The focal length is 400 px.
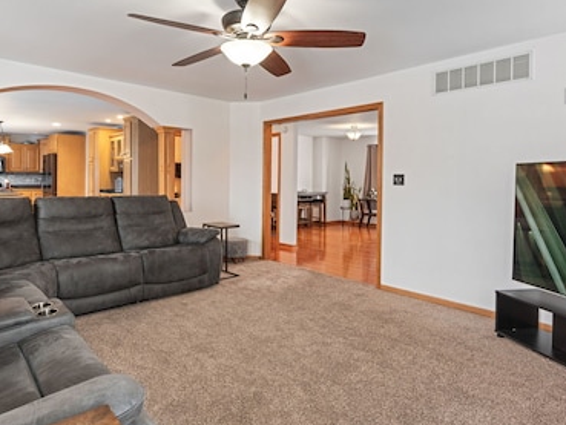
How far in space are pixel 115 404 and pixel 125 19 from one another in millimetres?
2616

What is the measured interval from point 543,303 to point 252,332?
2.08m

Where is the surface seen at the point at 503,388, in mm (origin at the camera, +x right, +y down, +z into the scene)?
(1248, 995, 2561)

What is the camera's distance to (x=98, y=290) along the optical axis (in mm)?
3479

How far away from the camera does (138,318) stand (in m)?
3.41

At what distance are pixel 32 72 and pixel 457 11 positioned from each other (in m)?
3.99

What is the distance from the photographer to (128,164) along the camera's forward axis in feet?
23.6

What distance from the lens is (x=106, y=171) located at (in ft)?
27.8

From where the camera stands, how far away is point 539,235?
312cm

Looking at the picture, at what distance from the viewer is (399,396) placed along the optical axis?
2413 millimetres

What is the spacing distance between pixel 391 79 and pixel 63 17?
129 inches

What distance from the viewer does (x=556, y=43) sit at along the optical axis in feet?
10.9

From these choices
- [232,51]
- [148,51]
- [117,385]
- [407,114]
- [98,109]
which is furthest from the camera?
[98,109]

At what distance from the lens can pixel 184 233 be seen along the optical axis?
450cm

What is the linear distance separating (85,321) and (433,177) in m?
3.50

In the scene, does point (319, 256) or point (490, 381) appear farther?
point (319, 256)

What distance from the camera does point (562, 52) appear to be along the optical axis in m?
3.30

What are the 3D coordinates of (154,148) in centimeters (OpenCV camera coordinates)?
(-240, -120, 712)

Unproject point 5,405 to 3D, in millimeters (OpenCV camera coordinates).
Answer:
(-961, 660, 1365)

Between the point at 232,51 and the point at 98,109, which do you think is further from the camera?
the point at 98,109

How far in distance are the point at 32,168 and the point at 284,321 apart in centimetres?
895

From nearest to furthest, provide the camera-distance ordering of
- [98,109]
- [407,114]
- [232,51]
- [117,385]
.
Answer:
[117,385], [232,51], [407,114], [98,109]

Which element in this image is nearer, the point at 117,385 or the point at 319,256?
the point at 117,385
